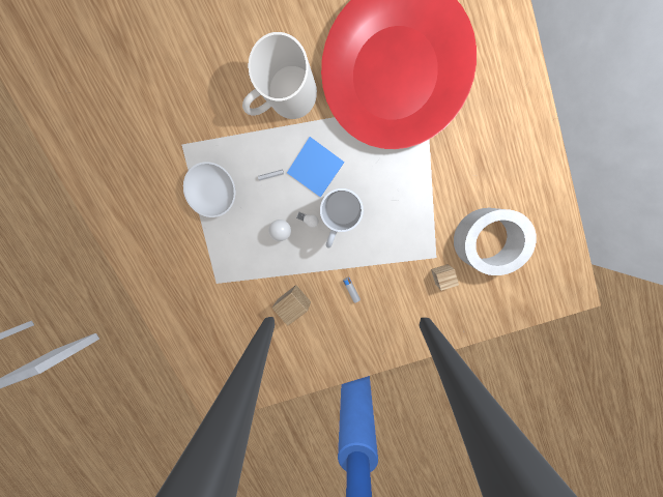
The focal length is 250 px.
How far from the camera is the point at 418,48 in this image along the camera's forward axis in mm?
396

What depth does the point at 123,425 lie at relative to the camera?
5.462 feet

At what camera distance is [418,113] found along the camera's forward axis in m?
0.415

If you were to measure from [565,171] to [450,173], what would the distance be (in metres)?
0.187

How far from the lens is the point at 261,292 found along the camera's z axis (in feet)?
1.675

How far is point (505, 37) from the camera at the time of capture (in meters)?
0.389

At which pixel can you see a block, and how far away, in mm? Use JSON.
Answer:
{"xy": [291, 305], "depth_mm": 466}

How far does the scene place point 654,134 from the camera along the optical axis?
0.398m

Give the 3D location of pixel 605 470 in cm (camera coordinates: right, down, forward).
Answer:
(160.1, 129.8, 147.1)

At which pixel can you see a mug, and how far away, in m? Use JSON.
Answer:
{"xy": [341, 211], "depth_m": 0.460}

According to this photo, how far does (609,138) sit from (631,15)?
7.19 inches

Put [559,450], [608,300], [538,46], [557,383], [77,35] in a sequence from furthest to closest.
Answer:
[559,450] → [557,383] → [608,300] → [77,35] → [538,46]

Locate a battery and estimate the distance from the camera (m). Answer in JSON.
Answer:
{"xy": [351, 289], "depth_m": 0.480}

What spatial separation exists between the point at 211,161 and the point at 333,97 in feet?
0.797

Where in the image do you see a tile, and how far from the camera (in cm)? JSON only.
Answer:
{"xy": [315, 167], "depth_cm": 44.8}

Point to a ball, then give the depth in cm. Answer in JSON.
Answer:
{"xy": [280, 230], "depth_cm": 44.0}

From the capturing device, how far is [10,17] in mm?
434

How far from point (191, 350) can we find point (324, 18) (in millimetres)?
678

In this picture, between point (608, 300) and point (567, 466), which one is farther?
point (567, 466)

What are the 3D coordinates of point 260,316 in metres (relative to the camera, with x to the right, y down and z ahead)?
(-0.147, 0.141, 0.522)

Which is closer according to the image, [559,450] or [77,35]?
[77,35]

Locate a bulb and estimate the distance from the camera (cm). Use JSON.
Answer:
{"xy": [308, 220], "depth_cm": 45.1}

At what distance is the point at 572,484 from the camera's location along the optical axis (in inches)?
59.38
